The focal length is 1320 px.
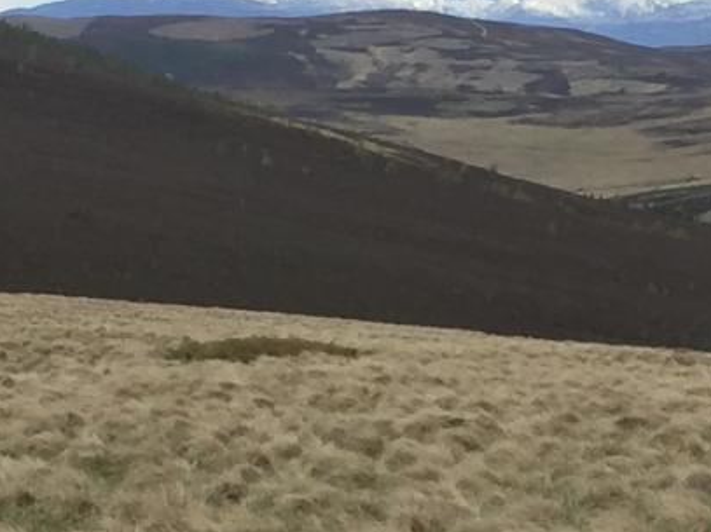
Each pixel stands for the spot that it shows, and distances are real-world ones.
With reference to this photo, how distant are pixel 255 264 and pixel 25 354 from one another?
41.1m

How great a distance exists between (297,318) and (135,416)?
31.4 m

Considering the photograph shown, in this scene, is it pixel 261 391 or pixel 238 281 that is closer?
pixel 261 391

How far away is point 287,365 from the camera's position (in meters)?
21.5

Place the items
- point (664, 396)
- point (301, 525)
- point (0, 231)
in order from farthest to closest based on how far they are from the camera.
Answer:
point (0, 231), point (664, 396), point (301, 525)

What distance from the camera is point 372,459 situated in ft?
44.9

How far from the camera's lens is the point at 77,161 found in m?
79.2

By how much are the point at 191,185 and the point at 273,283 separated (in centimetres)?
1788

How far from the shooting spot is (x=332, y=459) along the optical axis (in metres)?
13.4

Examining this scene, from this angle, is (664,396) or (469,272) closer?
(664,396)

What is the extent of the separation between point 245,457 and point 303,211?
2576 inches

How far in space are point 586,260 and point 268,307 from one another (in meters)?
25.7

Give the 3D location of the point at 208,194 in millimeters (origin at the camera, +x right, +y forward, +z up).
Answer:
(-8661, 78387, 4235)

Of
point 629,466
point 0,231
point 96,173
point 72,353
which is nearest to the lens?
point 629,466

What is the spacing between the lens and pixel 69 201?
7010 centimetres

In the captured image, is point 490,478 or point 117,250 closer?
point 490,478

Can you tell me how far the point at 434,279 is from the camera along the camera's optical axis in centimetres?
6776

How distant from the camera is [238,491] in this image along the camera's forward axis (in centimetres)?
1236

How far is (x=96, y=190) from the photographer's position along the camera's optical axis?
73255 millimetres

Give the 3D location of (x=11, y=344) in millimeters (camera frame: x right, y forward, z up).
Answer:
(-6785, 26349, -1552)

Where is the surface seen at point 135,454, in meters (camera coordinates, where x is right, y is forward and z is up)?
(-2.27, 13.76, -1.95)

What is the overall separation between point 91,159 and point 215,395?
214 feet

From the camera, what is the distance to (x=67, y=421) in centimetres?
1548
